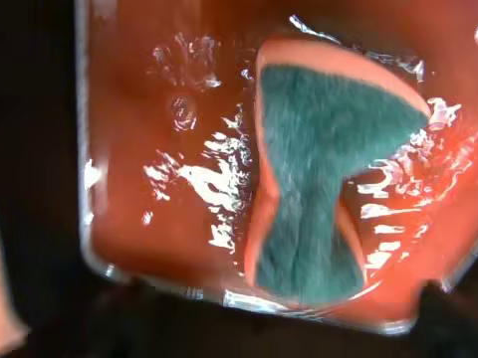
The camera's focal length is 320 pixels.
- the green sponge depth (millimeters): 106
- L/R of the green sponge w.r.t. gripper: right
- the dark-red tray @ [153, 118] z distance from camera (millimeters): 121
- Vertical direction from the tool axis to the dark-red tray in wrist view: up
- the dark-red tray left-right offset relative to the gripper (millimeters; positive means right): -48
